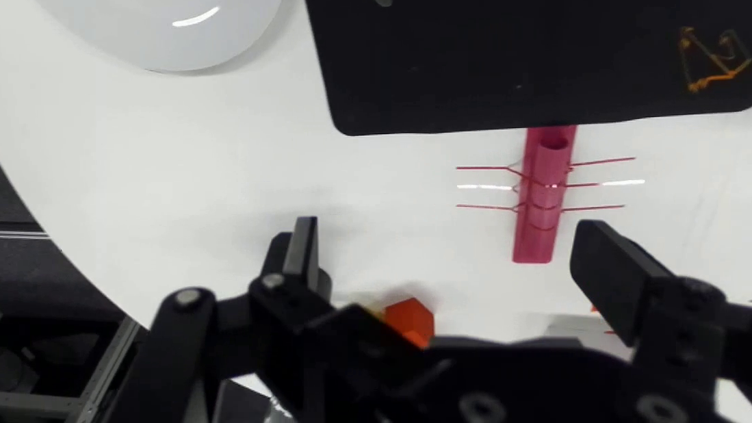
Q1. Estimate depth: the round white table seen at column 195, row 156. Use centimeters.
A1. 51.9 cm

Q2. 6.6 cm wide hole, the magenta strip seen at column 536, row 245 pass or not
(yes/no)
A2. Yes

Q3. Which is nearer to us in this shot, the red cube seen at column 410, row 319 or the magenta strip seen at column 536, row 245?
A3. The magenta strip

Q4. If you stretched a string from the red cube seen at column 410, row 319 straight to the round white table seen at column 195, row 156, how long would it be, in centimeters?
A4. 33.9 cm

Q5. Tell me the distance between the camera and the black mat seen at column 502, row 67. Use centimeters.
A5. 40.2 cm

